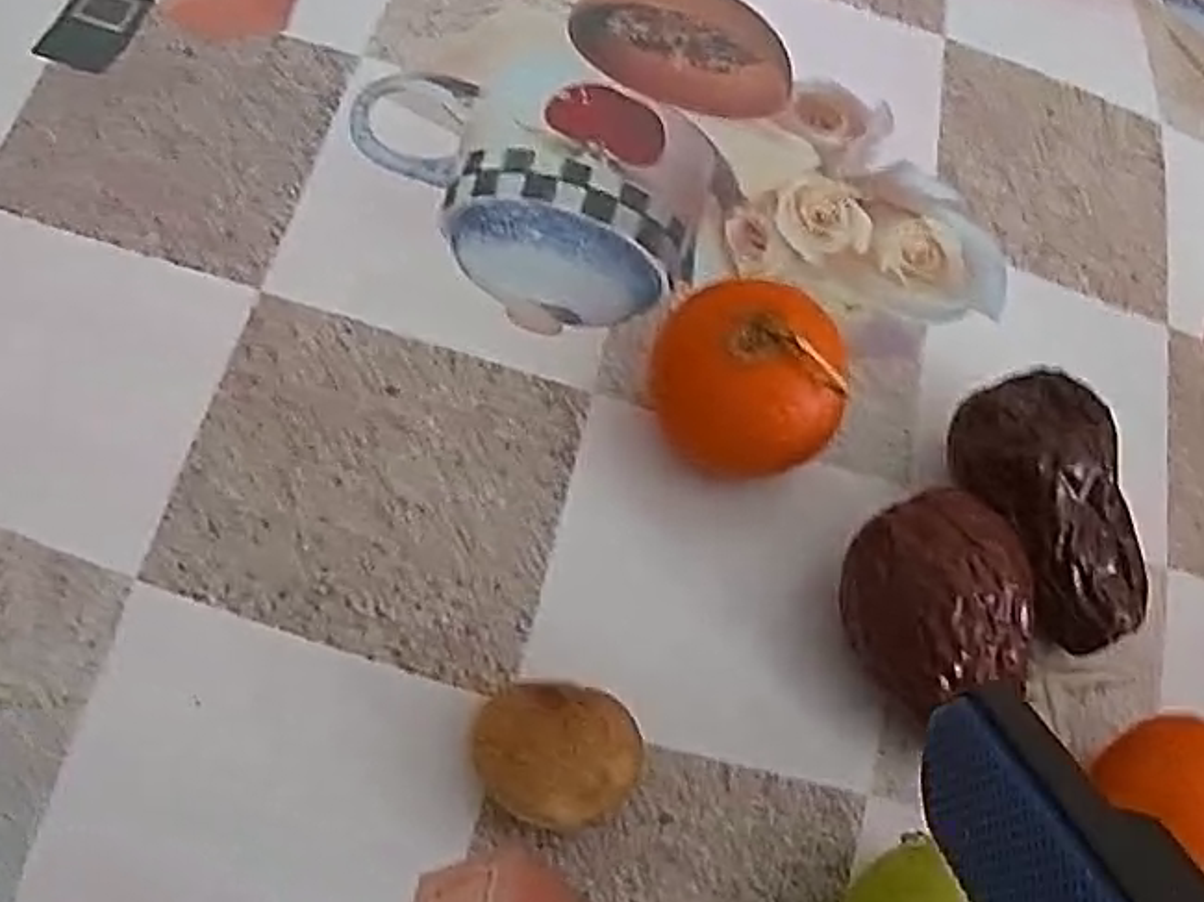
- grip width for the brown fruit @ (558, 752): 2.7 centimetres
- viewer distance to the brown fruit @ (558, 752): 16.1 centimetres
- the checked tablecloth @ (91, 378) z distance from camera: 20.5 centimetres
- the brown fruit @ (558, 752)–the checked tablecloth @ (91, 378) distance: 10.8 centimetres
